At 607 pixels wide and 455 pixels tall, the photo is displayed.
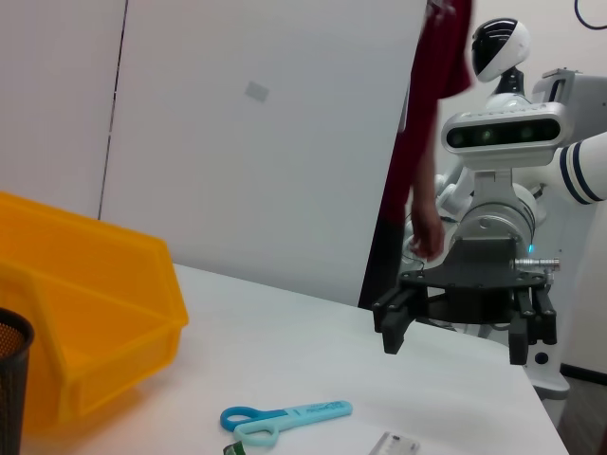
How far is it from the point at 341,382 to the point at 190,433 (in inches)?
7.06

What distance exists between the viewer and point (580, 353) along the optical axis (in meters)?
2.757

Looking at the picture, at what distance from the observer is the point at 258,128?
31.83 inches

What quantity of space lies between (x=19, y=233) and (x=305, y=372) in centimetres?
29.8

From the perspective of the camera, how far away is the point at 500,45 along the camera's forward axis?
1.918m

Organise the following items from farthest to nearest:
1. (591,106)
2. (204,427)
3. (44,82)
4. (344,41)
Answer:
(591,106) > (344,41) > (44,82) > (204,427)

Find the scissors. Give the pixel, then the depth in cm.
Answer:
[285, 417], 46.1 cm

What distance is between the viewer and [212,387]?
0.504 meters

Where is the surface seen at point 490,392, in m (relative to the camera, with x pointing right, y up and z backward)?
(0.201, -0.169, -0.604)

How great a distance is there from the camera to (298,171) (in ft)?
2.662

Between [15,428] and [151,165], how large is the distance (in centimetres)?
57.2

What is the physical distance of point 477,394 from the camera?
595mm

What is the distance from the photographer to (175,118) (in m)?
0.821

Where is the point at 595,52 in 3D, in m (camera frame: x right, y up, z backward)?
(1.234, 0.737, -2.416)

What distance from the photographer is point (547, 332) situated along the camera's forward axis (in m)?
0.409

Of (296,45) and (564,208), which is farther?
(564,208)

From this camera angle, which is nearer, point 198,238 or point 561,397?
point 198,238

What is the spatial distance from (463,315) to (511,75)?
1702 mm
